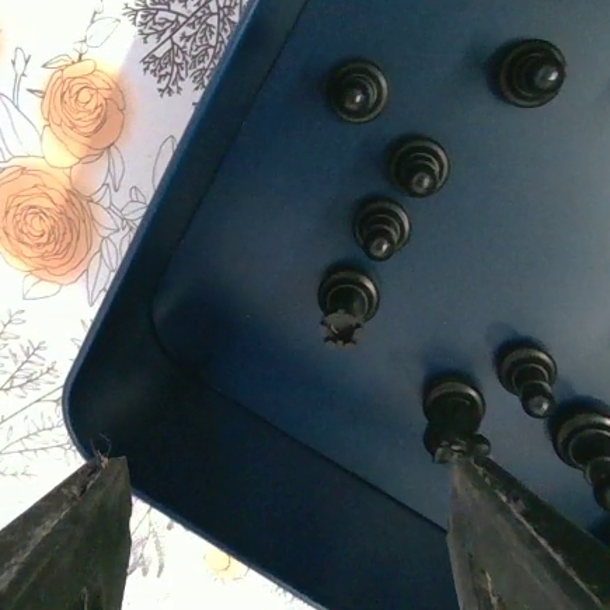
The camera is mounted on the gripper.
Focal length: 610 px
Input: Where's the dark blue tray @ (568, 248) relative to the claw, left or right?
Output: right
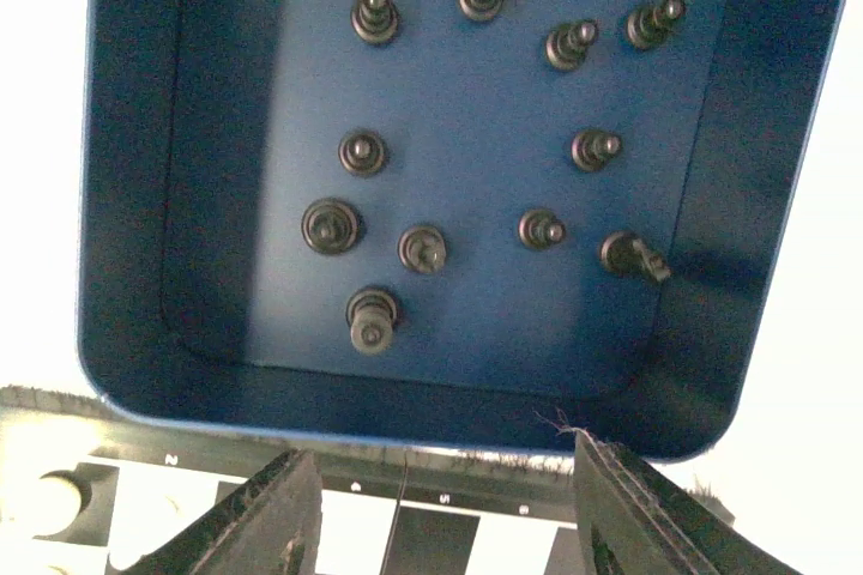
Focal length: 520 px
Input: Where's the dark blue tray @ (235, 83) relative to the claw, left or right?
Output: left
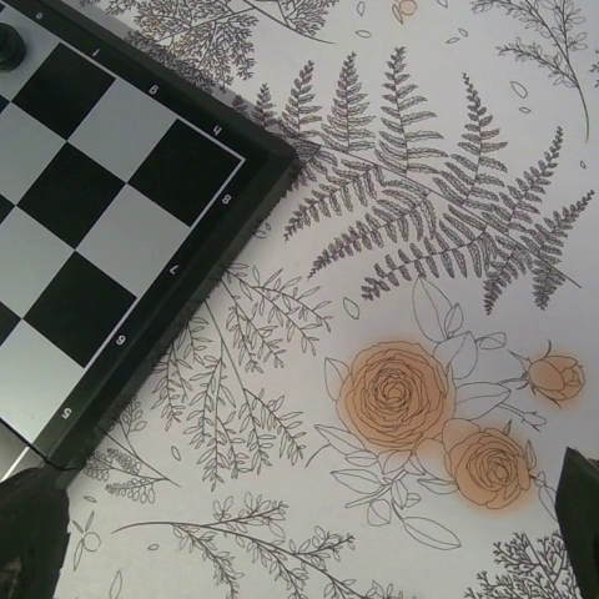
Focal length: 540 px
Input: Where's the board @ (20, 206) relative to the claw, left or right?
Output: left
